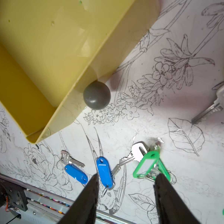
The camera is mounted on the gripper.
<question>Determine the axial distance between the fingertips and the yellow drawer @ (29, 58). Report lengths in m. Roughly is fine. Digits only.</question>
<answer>0.14</answer>
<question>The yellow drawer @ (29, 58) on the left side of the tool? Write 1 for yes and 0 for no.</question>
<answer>1</answer>
